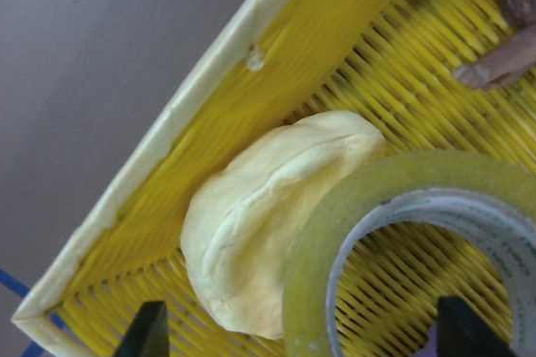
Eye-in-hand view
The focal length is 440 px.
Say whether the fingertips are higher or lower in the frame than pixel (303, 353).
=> higher
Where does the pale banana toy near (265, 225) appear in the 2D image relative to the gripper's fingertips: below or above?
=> above
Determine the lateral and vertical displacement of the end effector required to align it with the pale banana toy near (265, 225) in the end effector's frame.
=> 1.3 cm left, then 2.9 cm up
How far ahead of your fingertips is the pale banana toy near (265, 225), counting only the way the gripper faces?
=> 0.9 cm
